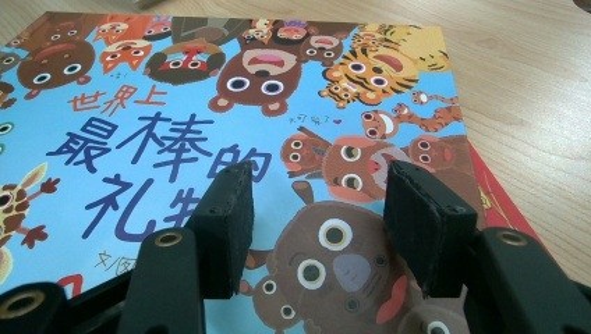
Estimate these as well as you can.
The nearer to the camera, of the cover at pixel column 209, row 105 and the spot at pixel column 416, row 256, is the spot at pixel column 416, row 256.
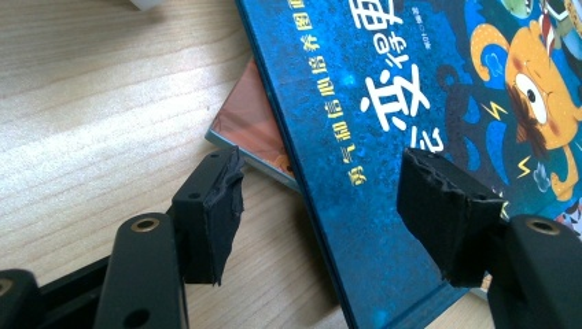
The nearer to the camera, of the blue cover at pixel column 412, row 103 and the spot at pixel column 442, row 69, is the blue cover at pixel column 412, row 103.
